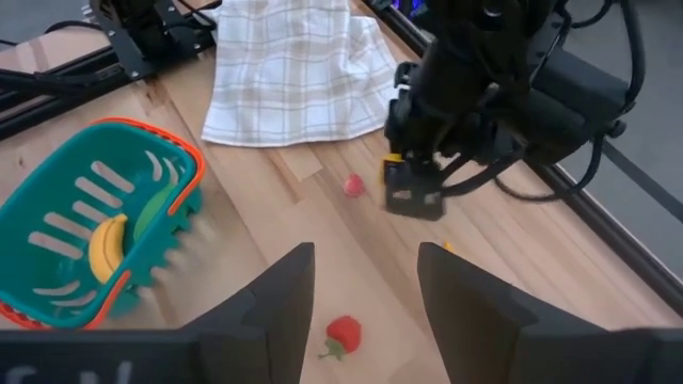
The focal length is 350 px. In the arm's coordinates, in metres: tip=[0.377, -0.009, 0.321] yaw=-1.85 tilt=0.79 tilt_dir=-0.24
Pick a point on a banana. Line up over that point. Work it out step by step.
Banana: pixel (105, 249)
Spot straight below the gripper: (357, 326)
Offset right in the image ≈ -0.303 m
Offset up in the image ≈ 0.083 m
Image right, in the arm's axes = (cos(yaw), sin(yaw)) = (cos(-1.85), sin(-1.85)) = (-0.276, -0.961)
Image up, in the arm's axes = (-sin(yaw), cos(yaw)) = (0.961, -0.276)
Move = offset right * image right + offset up * image up = -0.303 * (-0.276, -0.961) + 0.083 * (0.961, -0.276) = (0.163, 0.268) m
Target = tip + move = (0.377, -0.009) + (0.163, 0.268) = (0.540, 0.259) m
Distance to move = sqrt(0.163^2 + 0.268^2) = 0.314 m
Lined up before the move (within 0.02 m)? 0.314 >= 0.02, so no
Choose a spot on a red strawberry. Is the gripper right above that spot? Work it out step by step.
Red strawberry: pixel (343, 342)
Spot straight below the gripper: (357, 326)
Offset right in the image ≈ -0.016 m
Offset up in the image ≈ -0.018 m
Image right, in the arm's axes = (cos(yaw), sin(yaw)) = (cos(-1.85), sin(-1.85)) = (-0.276, -0.961)
Image up, in the arm's axes = (-sin(yaw), cos(yaw)) = (0.961, -0.276)
Move = offset right * image right + offset up * image up = -0.016 * (-0.276, -0.961) + (-0.018) * (0.961, -0.276) = (-0.013, 0.020) m
Target = tip + move = (0.377, -0.009) + (-0.013, 0.020) = (0.364, 0.011) m
Distance to move = sqrt((-0.013)^2 + 0.020^2) = 0.024 m
Lined up (within 0.02 m)? 0.024 >= 0.02, so no
